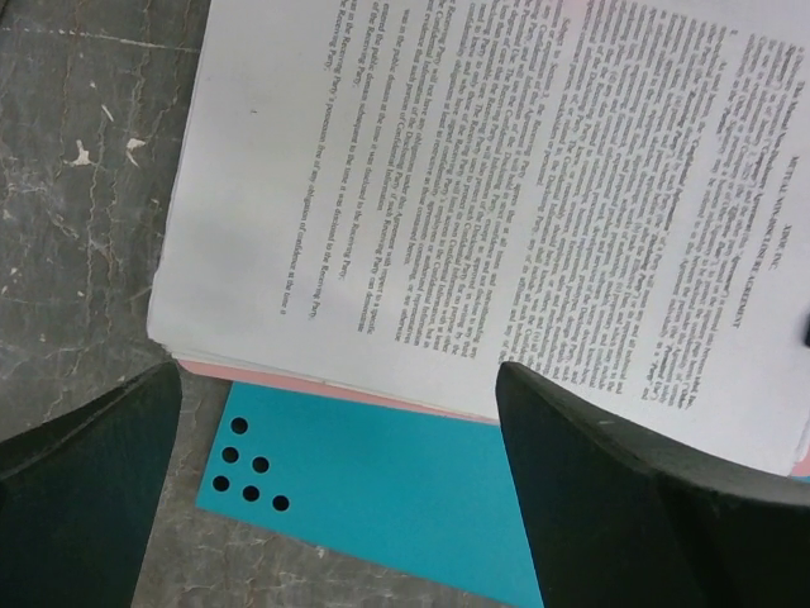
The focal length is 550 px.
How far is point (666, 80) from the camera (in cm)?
22.9
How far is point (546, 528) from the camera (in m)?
0.114
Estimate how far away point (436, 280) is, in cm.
24.2
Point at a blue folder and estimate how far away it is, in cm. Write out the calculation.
Pixel: (371, 480)
Edge pixels: (366, 558), (411, 413)
Size in pixels = sqrt((411 - 366)**2 + (558 - 413)**2) = 152 px
Real size ~ 7.5 cm
Distance = focal length * real size / size in pixels = 550 * 7.5 / 152 = 27.1 cm
